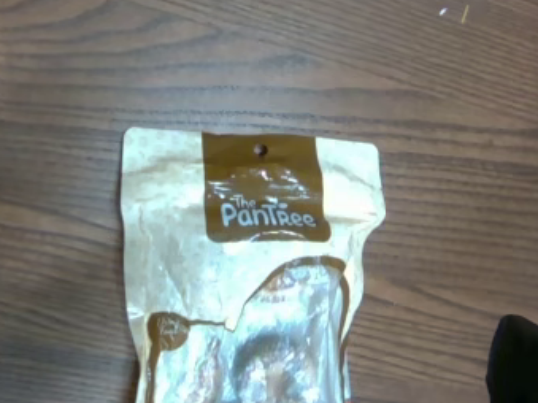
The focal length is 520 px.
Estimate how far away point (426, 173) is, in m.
0.328
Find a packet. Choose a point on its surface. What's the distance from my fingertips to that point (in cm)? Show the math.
Where the fingertips would meet: pixel (205, 344), depth: about 9.5 cm
Packet: pixel (251, 210), depth: about 29.0 cm
Ahead = object depth - fingertip depth = 29.0 - 9.5 = 19.5 cm
Right of the fingertips: about 2.4 cm
Down from the fingertips: about -0.7 cm
Distance = sqrt(ahead^2 + right^2 + down^2) = sqrt(19.5^2 + 2.4^2 + (-0.7)^2) = 19.7 cm
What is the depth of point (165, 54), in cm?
29.4
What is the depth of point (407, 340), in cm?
32.1
